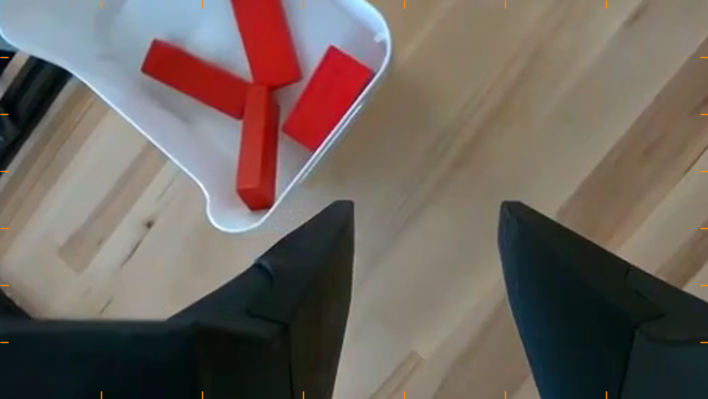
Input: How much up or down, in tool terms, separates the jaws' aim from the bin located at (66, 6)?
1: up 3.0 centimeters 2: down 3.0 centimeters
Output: 1
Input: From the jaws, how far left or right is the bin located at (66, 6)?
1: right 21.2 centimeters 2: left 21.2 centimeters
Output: 2
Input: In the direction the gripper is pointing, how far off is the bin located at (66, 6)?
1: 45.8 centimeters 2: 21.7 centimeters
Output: 2
